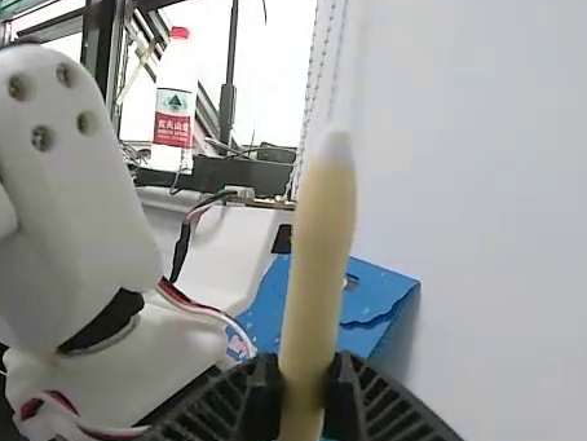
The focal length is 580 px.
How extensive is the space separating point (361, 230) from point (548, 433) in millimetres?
255

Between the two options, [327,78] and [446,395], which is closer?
[446,395]

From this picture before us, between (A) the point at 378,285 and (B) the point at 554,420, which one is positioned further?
(A) the point at 378,285

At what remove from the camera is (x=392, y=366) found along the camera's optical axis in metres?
0.555

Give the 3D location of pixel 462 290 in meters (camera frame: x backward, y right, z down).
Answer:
(-0.505, 0.150, 0.062)

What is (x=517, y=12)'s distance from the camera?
19.45 inches

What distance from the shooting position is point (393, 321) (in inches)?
21.26

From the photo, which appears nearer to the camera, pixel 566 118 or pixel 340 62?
pixel 566 118

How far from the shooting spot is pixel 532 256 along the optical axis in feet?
1.513

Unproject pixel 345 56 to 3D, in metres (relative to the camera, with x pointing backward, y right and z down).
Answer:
(-0.632, 0.056, -0.175)

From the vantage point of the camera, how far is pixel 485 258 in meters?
0.492

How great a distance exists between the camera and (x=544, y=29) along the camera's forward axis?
0.474 m

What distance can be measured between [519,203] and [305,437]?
398 mm

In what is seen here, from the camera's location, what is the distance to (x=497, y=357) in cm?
47.7

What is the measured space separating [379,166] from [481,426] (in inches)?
10.35

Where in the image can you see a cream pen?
(318, 268)

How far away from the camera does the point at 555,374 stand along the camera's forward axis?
440 mm

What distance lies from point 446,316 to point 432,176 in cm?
13.0
